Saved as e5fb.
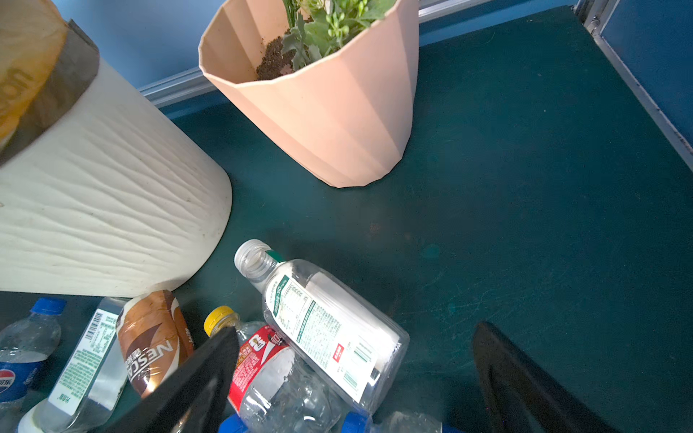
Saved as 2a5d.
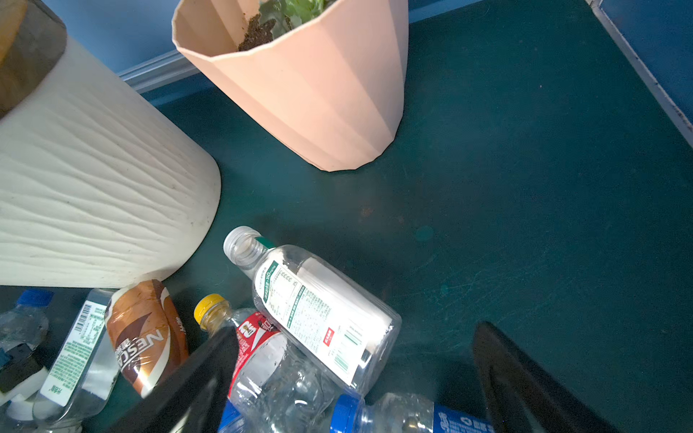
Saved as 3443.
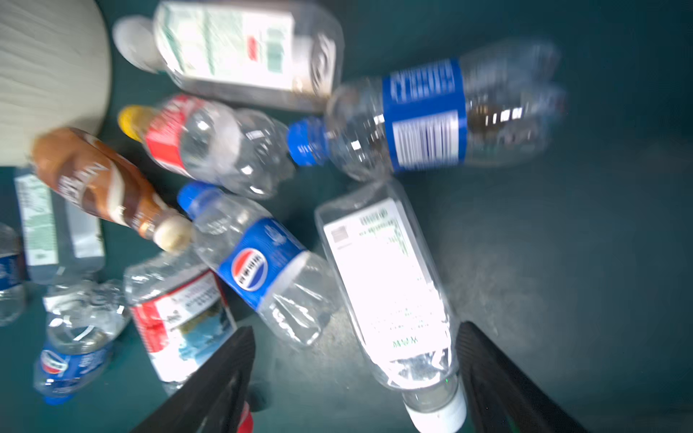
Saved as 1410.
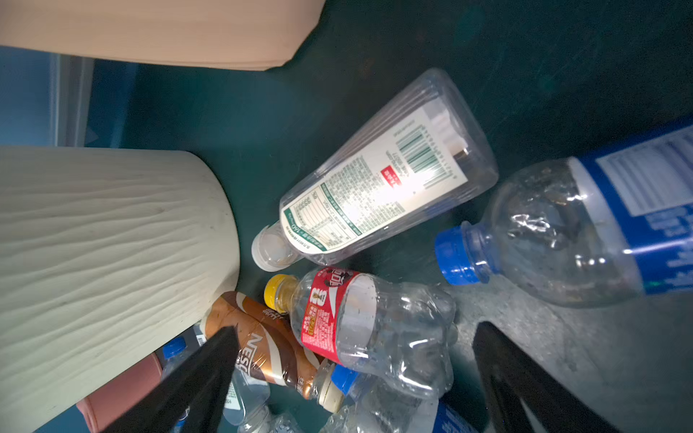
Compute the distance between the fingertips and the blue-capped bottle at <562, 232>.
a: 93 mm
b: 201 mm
a

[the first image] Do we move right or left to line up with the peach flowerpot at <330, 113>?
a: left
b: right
a

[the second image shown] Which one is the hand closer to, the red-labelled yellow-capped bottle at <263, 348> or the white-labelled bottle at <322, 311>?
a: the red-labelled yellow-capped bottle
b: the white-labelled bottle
b

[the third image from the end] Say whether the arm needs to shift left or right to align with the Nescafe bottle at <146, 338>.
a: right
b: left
b

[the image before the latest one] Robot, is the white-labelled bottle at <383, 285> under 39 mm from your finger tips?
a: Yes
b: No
b

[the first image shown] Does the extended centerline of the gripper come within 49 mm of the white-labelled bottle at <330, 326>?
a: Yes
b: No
b

